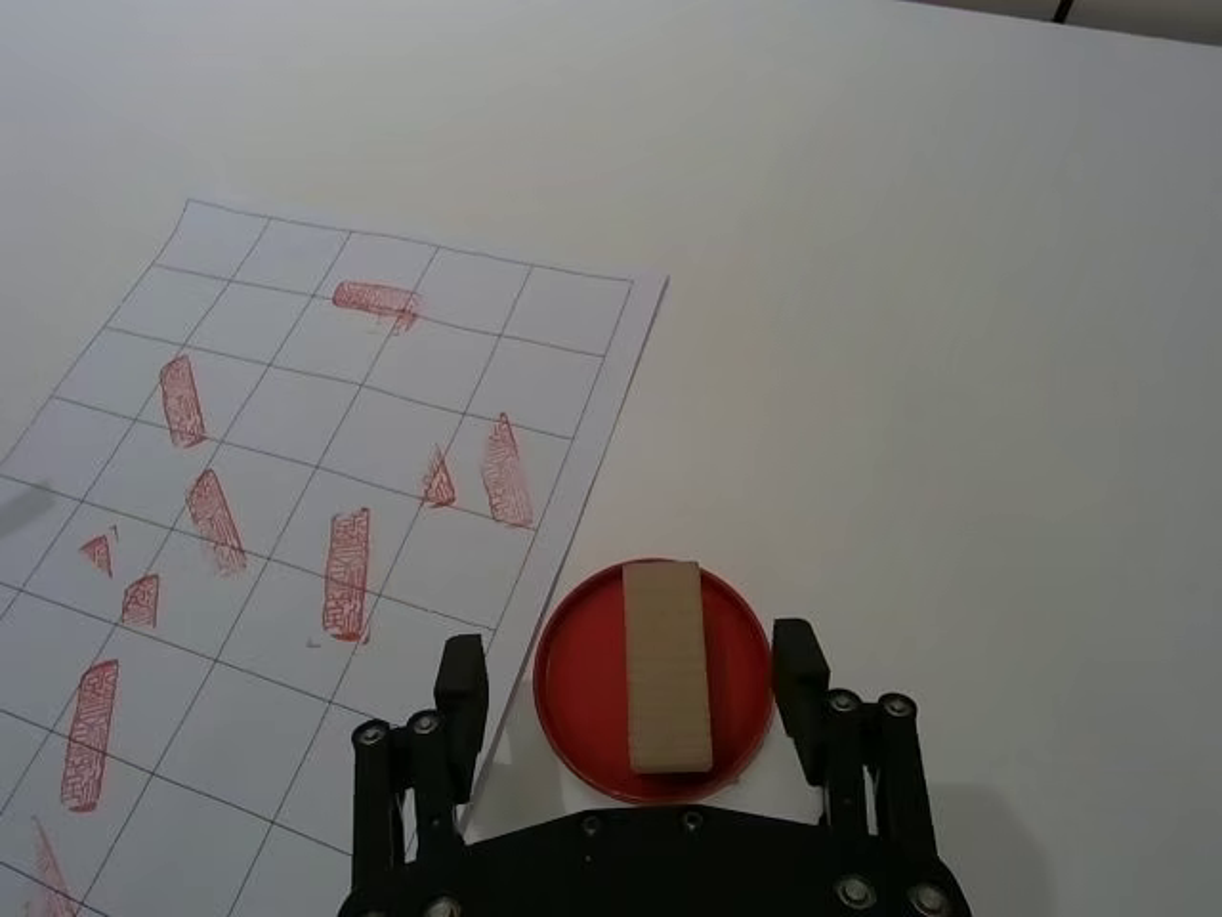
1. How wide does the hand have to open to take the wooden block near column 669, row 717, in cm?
Close to 1.7 cm.
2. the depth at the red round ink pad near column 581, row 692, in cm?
About 20.4 cm.
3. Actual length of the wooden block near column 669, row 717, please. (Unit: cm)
Around 4.7 cm, longest side.
